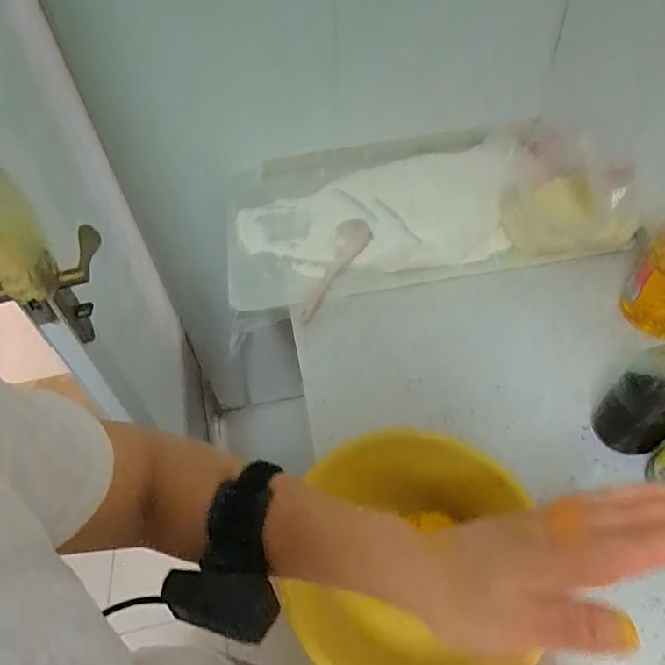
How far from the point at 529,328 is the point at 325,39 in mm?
481

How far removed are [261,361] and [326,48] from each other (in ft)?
3.246

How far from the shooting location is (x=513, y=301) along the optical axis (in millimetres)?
764

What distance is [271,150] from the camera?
2.845 feet

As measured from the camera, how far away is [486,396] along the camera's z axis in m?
0.644

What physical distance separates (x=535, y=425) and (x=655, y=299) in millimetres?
275

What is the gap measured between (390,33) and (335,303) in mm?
402

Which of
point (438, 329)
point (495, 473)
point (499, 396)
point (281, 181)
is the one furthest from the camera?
point (281, 181)

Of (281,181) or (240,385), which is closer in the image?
(281,181)

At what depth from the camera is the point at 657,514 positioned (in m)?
0.255

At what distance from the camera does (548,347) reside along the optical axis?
70.6cm

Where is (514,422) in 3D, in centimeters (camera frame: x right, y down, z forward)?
(23.0, 11.4, 61.7)

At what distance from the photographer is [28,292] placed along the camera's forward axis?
20.60 inches

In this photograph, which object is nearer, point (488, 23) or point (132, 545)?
point (132, 545)

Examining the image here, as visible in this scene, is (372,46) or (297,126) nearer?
(372,46)

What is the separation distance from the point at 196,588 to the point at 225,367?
1.185 m

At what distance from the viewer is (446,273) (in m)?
0.800

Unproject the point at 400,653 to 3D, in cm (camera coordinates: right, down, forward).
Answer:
(6.1, 28.9, 44.0)

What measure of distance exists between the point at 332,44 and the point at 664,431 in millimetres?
585

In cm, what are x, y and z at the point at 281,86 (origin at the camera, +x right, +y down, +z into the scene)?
(-6.4, -30.8, 61.1)

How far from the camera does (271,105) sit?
26.18 inches

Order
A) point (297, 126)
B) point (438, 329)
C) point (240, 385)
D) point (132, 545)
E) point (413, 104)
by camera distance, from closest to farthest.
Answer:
point (132, 545) < point (438, 329) < point (297, 126) < point (413, 104) < point (240, 385)

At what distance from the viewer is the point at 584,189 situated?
840 mm
